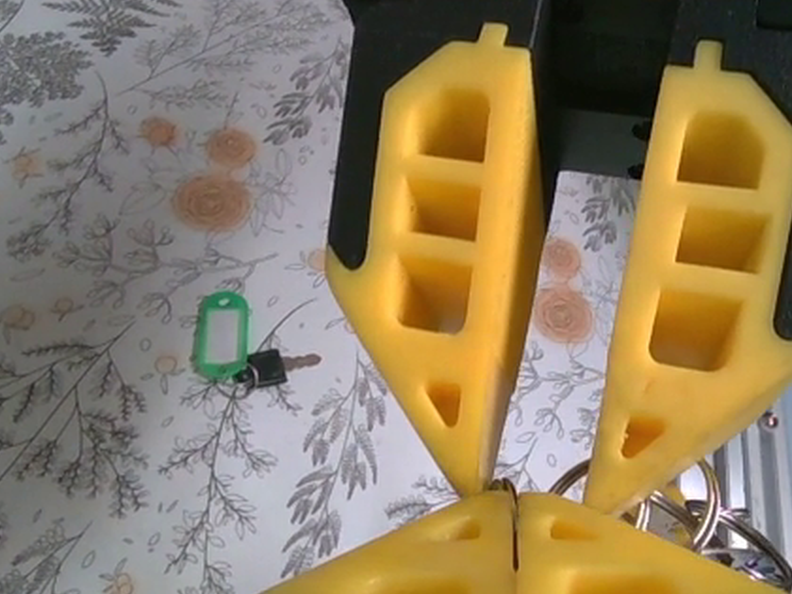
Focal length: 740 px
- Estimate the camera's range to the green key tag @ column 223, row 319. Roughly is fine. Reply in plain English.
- Seen from the camera, the green key tag @ column 223, row 319 lies at a depth of 36 centimetres.
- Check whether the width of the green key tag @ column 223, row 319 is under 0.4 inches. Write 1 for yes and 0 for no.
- 0
